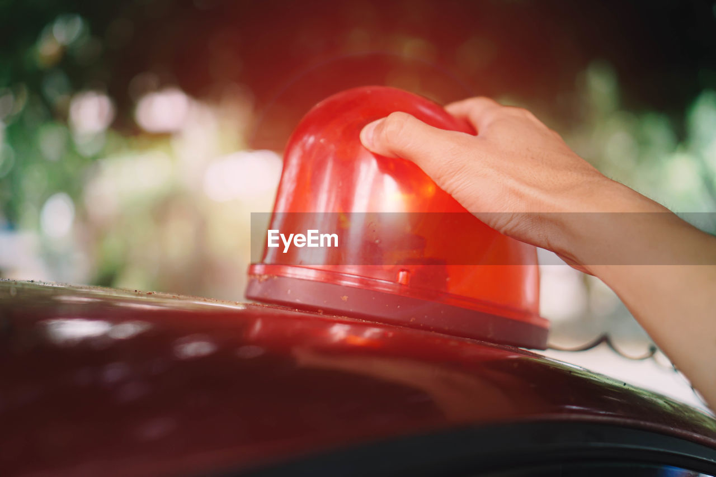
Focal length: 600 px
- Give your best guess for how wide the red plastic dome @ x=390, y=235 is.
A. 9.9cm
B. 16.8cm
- B
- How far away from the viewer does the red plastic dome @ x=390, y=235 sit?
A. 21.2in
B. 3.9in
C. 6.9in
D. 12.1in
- D
